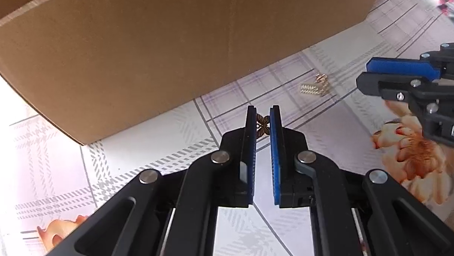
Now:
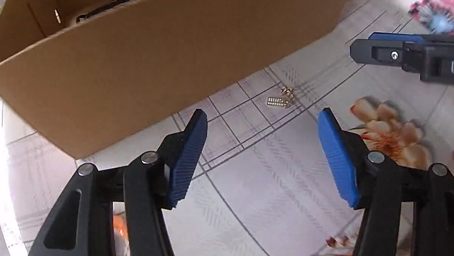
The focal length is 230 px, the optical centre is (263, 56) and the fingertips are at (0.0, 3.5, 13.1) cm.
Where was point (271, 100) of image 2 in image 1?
[305, 87]
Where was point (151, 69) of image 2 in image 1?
[178, 41]
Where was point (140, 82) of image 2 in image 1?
[164, 56]
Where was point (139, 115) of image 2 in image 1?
[158, 97]
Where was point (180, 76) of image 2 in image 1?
[209, 53]
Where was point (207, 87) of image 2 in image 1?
[235, 69]
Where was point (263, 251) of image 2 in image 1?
[290, 255]
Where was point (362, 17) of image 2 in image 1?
[394, 8]
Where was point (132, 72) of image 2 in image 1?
[156, 42]
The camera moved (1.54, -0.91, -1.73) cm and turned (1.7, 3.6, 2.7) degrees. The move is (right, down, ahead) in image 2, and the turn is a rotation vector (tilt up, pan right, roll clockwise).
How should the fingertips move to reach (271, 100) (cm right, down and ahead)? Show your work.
Match in image 1: (305, 87)
Lens distortion: small
With the camera's turn undone = (305, 87) rotated by (-1.7, -3.6, -2.7) degrees = (292, 92)
Shift in x = 292 − 271 = 21 px
Pixels from centre = 292 − 263 = 29 px
Depth = (focal length × move right − pixels from centre × move ahead) / shift = (230 × 1.54 − 29 × (-1.73)) / 21 = (354.2 − (-50.17)) / 21 = 404.37 / 21 = 19.3 cm
Right of the camera = (x − centre x) × depth / focal length = (271 − 263) × 19.3 / 230 = 0.7 cm
Down from the camera = (y − centre y) × depth / focal length = (100 − 56) × 19.3 / 230 = 3.7 cm
From the fingertips = (right, down, depth) − fingertips = (0.7, 3.7, 19.3) − (0.0, 3.5, 13.1) = (0.7, 0.2, 6.2) cm
Between the fingers? no
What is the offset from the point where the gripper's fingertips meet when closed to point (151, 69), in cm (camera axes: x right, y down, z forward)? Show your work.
Match in image 1: (178, 41)
Lens distortion: large, but it mostly cancels out here
With the camera's turn undone = (178, 41) rotated by (-1.7, -3.6, -2.7) degrees = (161, 52)
Shift in y = 52 − 69 = -17 px
Pixels from centre = 52 − 56 = -4 px
Depth = (focal length × move down − pixels from centre × move ahead) / shift = (230 × (-0.91) − (-4) × (-1.73)) / (-17) = (-209.3 − 6.92) / (-17) = -216.22 / (-17) = 12.7 cm
Right of the camera ≈ -6.8 cm
Down from the camera ≈ 0.8 cm
From the fingertips = (right, down, depth) − fingertips = (-6.8, 0.8, 12.7) − (0.0, 3.5, 13.1) = (-6.8, -2.7, -0.4) cm
Between the fingers? no
